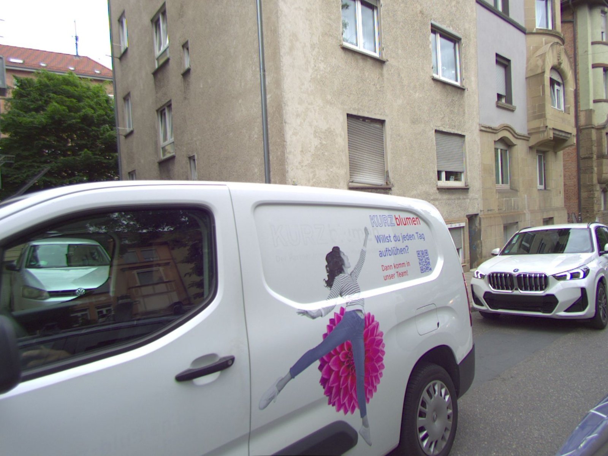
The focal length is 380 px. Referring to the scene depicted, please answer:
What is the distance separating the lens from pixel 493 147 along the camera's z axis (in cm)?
1375

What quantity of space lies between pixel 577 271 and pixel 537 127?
40.7ft

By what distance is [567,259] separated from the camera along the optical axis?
5.77 meters

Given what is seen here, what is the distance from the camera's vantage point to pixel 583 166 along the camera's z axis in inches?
880

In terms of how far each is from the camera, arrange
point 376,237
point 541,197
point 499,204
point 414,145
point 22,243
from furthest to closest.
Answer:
point 541,197 → point 499,204 → point 414,145 → point 376,237 → point 22,243

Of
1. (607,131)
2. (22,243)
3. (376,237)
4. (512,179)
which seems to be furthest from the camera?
(607,131)

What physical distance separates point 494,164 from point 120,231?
14.7 metres

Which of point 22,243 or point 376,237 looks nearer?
point 22,243

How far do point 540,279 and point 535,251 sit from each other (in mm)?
1305

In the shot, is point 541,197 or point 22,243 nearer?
point 22,243

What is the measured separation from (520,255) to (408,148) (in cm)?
474

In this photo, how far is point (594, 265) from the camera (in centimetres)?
576

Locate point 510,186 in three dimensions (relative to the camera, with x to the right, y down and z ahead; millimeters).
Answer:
(8248, -1611, 15225)

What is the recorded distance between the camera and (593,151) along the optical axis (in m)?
21.9

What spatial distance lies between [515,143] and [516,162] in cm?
74

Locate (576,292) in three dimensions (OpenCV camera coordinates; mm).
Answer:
(3929, 893, 5505)

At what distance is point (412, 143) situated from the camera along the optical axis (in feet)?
34.5

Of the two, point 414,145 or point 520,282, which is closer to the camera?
point 520,282

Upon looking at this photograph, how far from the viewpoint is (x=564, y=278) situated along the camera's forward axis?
5.55 metres

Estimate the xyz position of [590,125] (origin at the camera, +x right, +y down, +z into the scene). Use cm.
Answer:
(1651, -572, 2193)

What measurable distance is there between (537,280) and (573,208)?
21477mm

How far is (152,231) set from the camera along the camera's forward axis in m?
1.45

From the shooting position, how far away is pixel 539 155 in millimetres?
16636
